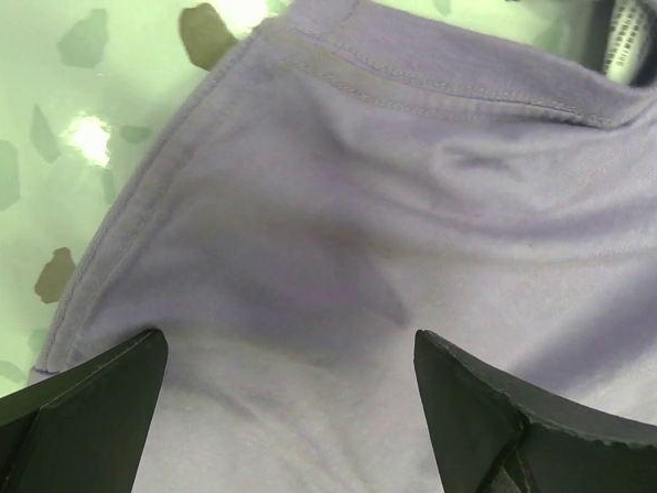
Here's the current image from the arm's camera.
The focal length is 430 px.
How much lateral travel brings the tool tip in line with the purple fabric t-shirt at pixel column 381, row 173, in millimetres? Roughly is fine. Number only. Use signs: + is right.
31
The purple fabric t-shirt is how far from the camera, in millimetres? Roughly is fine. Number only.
137
